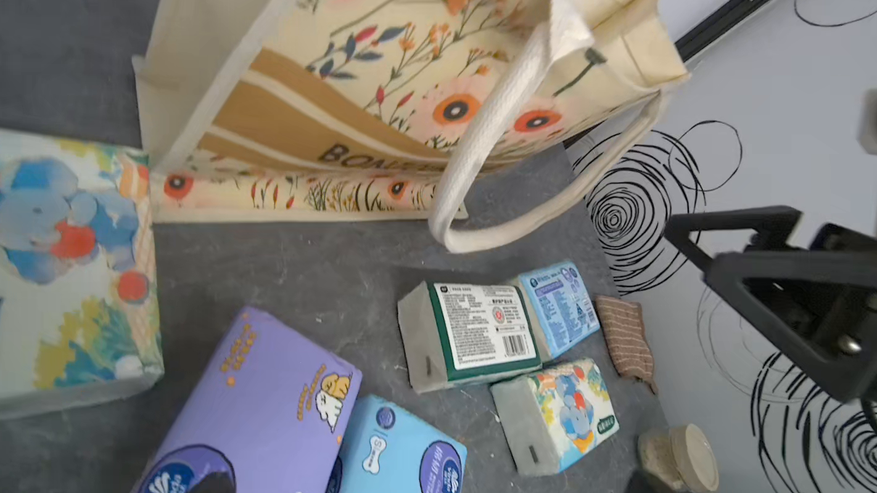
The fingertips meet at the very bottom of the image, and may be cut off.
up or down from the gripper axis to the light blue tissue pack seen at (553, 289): down
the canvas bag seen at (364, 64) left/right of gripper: left
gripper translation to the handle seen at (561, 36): 6 centimetres right, 9 centimetres up, 16 centimetres forward
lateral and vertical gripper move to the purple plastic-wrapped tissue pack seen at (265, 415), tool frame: 10 centimetres left, 11 centimetres down
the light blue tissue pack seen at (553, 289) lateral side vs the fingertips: right
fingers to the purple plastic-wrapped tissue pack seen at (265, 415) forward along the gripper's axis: 12 centimetres
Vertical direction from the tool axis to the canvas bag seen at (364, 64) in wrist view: up
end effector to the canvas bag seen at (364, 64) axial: 20 centimetres
